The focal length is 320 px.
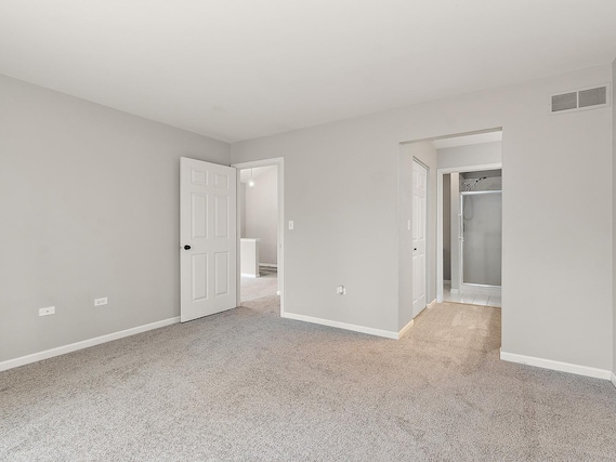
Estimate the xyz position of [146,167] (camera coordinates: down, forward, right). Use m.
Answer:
(-0.75, 3.89, -1.88)

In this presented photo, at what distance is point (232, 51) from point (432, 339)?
10.7ft

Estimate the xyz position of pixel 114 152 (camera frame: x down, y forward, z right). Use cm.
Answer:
(-85, 358, -208)

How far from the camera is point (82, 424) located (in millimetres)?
2031

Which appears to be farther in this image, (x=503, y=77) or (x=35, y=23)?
(x=503, y=77)

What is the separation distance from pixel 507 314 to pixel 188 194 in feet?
12.4

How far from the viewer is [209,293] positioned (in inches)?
177

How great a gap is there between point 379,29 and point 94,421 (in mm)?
3057

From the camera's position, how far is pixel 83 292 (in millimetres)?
3350

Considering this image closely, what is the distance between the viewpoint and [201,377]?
8.66 ft

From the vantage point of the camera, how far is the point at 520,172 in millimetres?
2741

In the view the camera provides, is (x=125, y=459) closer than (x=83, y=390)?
Yes

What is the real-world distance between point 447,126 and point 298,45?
1.66m

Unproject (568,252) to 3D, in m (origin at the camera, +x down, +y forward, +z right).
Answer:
(0.18, 2.55, 2.12)

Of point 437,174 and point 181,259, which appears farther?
point 437,174

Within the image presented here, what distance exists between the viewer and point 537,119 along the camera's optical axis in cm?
267

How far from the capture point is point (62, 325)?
3194mm

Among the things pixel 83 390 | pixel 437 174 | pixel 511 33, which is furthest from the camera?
pixel 437 174

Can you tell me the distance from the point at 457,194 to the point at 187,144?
4.42 metres

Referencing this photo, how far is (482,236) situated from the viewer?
5.98 meters

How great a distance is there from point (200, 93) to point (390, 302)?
286cm

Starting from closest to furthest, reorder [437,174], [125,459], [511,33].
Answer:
1. [125,459]
2. [511,33]
3. [437,174]

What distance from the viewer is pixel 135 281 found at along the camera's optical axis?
3.80 meters
